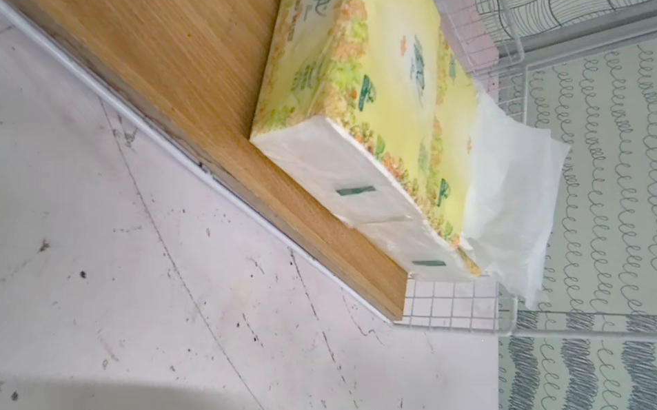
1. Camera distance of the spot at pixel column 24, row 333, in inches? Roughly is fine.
Roughly 5 in.
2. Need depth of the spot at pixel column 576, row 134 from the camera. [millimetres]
The depth is 682 mm.
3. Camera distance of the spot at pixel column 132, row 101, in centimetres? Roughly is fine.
Somewhere near 17 cm.
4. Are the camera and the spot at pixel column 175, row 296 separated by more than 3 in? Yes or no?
Yes
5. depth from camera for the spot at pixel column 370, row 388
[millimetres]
The depth is 315 mm.
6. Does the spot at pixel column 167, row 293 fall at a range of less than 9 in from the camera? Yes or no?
Yes
